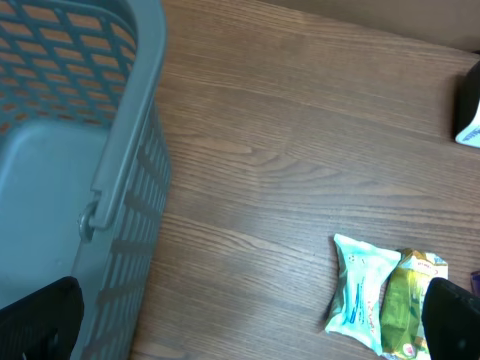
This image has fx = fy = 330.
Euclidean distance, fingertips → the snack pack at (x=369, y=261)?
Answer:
36.3 centimetres
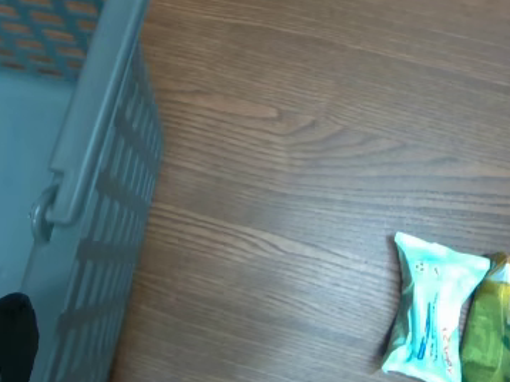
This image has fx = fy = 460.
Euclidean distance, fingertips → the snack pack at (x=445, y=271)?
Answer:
36.3 centimetres
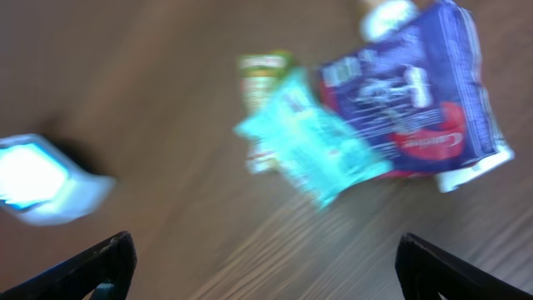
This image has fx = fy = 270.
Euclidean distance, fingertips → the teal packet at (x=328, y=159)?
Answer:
17.1 centimetres
